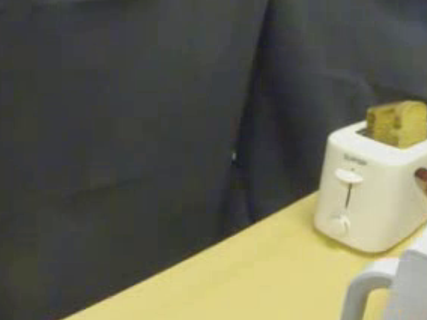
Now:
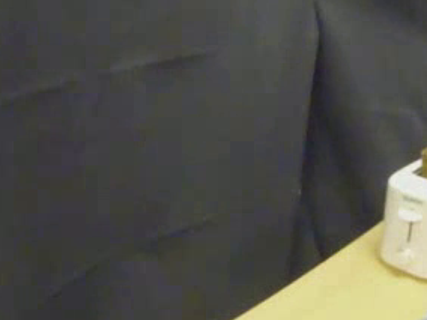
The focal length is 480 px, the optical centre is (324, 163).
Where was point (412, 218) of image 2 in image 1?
[352, 180]
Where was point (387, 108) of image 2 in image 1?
[334, 72]
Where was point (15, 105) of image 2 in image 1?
out of view
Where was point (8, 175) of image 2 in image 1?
out of view
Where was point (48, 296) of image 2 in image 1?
out of view
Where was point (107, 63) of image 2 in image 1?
out of view
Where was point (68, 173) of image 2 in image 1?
out of view
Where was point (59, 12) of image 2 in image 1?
out of view
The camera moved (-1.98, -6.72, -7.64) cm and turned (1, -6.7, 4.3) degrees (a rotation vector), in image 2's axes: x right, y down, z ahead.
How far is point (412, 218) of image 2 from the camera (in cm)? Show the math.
In image 1: (352, 180)
Lens distortion: too large to triangulate
Depth by eye ≈ 74.1 cm
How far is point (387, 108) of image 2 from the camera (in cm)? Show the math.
In image 1: (334, 72)
Lens distortion: too large to triangulate
Depth by eye ≈ 117.0 cm
